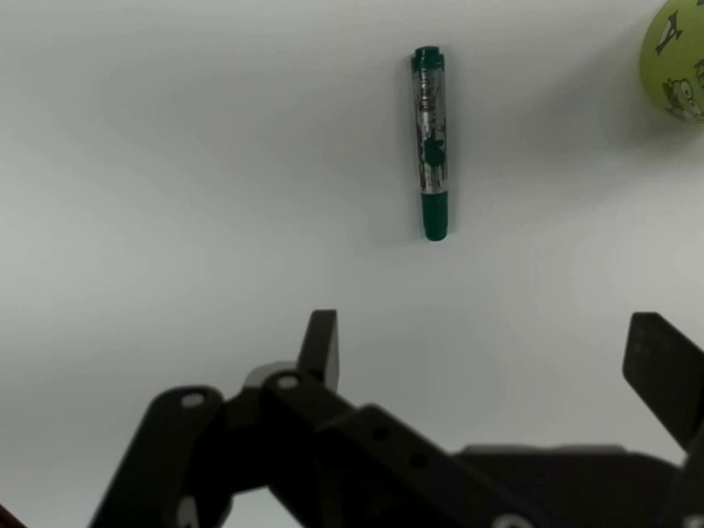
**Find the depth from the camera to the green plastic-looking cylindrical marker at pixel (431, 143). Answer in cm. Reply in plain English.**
Close to 33 cm.

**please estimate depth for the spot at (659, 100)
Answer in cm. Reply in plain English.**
Roughly 31 cm from the viewpoint.

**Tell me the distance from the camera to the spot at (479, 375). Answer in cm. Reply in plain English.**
Roughly 41 cm.

